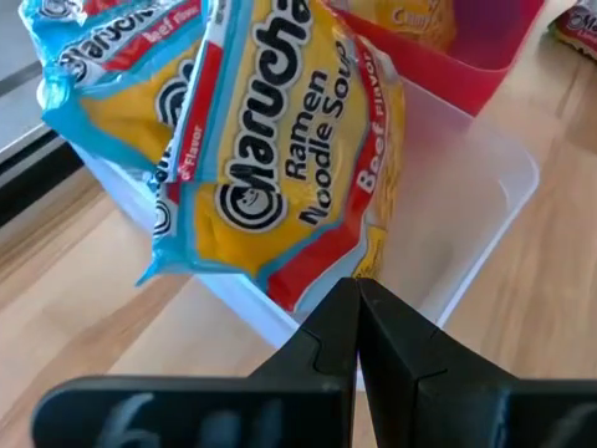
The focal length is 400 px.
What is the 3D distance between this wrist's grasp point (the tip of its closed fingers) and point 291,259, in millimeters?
30

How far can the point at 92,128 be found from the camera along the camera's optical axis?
0.400 ft

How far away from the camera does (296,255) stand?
0.428ft

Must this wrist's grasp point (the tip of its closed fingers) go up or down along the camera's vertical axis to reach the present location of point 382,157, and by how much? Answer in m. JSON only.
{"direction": "up", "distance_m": 0.045}

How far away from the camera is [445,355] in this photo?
0.209 ft

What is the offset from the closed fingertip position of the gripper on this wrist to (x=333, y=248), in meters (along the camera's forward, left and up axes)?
(0.028, 0.005, 0.012)

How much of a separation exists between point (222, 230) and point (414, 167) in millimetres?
162

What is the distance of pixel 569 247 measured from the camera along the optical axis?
220mm

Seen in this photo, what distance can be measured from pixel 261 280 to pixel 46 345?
113 mm

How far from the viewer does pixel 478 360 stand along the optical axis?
0.204ft

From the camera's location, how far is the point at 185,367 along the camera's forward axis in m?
0.17

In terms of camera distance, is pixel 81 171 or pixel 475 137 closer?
pixel 81 171

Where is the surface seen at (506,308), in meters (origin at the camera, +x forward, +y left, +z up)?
(0.197, -0.106, -0.043)

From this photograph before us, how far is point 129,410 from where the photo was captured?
36 mm

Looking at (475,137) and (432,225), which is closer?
(432,225)

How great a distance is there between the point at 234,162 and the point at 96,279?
0.12 meters

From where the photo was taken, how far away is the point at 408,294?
0.20m

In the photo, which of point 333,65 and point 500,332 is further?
point 500,332

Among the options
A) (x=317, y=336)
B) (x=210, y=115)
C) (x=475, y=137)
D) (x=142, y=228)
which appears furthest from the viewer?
(x=475, y=137)

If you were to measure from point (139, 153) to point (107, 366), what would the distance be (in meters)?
0.10

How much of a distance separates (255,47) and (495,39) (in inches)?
9.65

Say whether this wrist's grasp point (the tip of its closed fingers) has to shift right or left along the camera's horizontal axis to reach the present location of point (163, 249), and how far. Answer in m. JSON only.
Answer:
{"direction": "left", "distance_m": 0.054}

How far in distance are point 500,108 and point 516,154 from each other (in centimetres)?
4.6

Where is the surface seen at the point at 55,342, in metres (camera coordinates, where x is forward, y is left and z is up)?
(0.177, 0.104, -0.051)

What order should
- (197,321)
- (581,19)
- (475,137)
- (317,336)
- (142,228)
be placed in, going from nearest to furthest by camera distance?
1. (317,336)
2. (197,321)
3. (142,228)
4. (475,137)
5. (581,19)

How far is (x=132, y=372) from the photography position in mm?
172

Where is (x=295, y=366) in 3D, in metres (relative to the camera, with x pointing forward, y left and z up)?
(0.060, 0.000, -0.021)
